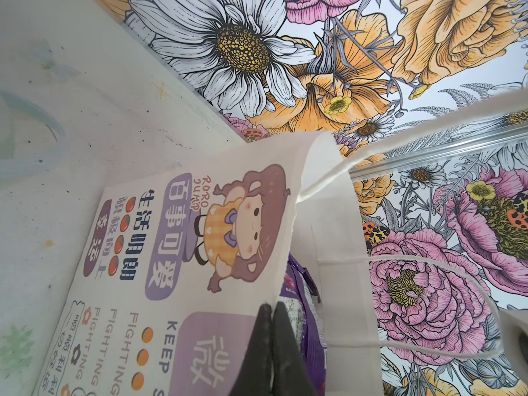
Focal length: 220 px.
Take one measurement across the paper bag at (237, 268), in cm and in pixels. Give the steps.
Actual size: about 31.0 cm
Edge pixels: (57, 324), (361, 231)
Size in pixels = sqrt((361 - 57)^2 + (324 - 231)^2) = 318 px
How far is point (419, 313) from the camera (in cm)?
63.5
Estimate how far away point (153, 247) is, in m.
0.17
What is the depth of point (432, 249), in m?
0.66
